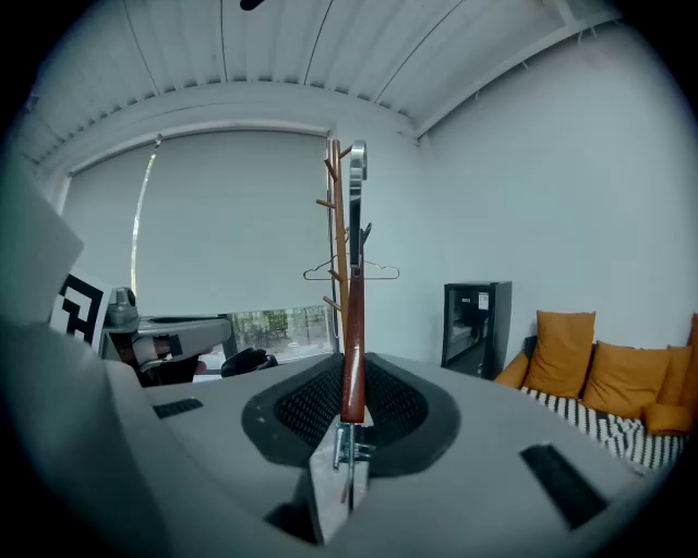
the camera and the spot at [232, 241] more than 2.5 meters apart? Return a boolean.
false

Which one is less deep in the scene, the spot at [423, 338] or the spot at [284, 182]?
spot at [284, 182]

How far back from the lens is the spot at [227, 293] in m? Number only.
1.07

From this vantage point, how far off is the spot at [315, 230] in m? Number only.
1.32

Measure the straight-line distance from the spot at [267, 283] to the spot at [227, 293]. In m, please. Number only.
0.32

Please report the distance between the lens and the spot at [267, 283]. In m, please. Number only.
1.18

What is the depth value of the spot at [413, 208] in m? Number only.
1.43

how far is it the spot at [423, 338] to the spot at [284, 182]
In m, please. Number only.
1.89

